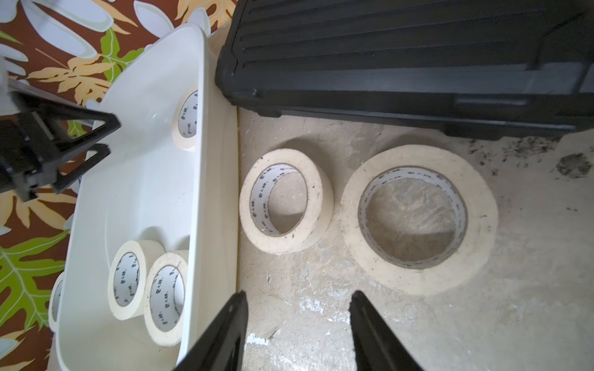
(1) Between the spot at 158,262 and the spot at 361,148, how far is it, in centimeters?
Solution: 33.4 centimeters
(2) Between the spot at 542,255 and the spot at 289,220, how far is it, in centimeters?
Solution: 22.7 centimeters
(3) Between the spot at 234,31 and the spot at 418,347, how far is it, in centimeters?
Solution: 38.5 centimeters
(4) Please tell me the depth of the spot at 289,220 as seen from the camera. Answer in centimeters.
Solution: 27.1 centimeters
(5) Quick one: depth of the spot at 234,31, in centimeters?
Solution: 27.3 centimeters
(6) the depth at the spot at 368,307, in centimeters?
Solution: 8.2 centimeters
